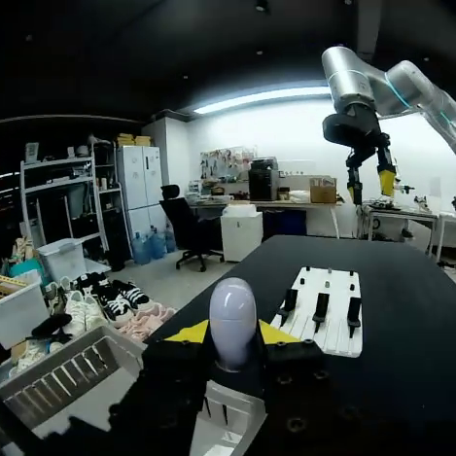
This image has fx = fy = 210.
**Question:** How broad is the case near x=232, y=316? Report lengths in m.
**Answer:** 0.023 meters

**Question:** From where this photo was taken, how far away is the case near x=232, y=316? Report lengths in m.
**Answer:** 0.090 meters

